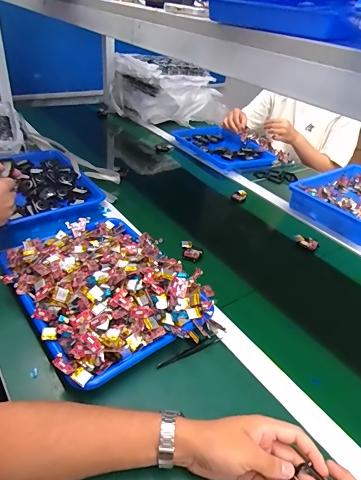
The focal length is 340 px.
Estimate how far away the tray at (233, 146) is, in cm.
121.9
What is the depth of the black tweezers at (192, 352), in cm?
52.9
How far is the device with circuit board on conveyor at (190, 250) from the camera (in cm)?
72.5
